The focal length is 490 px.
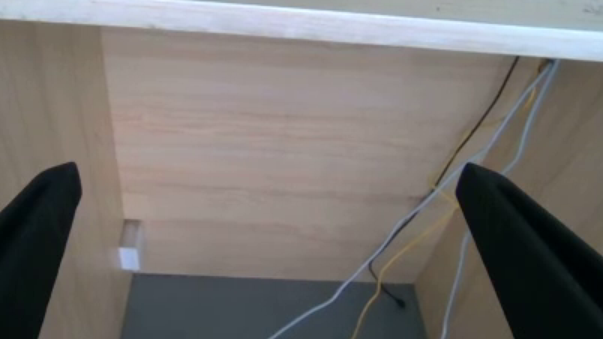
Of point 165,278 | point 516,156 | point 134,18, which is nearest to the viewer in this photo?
point 134,18

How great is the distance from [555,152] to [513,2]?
0.59 meters

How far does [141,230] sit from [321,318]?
1.543ft

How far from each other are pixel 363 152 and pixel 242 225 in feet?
1.02

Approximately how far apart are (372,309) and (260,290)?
27.4 centimetres

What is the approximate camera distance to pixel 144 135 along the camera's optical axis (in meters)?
0.91

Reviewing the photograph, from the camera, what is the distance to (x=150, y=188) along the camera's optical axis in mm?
996

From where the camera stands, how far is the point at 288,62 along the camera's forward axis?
84.9 centimetres

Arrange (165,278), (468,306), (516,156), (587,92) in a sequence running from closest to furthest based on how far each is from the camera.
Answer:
1. (587,92)
2. (516,156)
3. (468,306)
4. (165,278)

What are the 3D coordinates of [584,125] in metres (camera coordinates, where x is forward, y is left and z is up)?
(0.807, -0.414, 0.062)

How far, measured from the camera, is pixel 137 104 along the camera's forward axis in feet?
2.83

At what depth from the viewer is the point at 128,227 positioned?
103.5cm

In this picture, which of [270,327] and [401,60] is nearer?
[401,60]

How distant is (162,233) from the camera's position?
109.1cm

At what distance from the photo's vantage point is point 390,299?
1.25 metres

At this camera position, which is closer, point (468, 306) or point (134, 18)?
point (134, 18)

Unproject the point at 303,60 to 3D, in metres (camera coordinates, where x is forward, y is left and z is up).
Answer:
(0.850, -0.002, 0.176)

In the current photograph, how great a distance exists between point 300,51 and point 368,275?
0.63 m

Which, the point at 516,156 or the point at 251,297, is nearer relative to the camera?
the point at 516,156

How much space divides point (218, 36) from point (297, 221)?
0.47 meters

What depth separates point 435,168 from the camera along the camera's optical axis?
3.429ft

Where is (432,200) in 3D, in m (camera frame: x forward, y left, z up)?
(1.092, -0.271, -0.069)

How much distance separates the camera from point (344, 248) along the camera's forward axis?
3.892ft
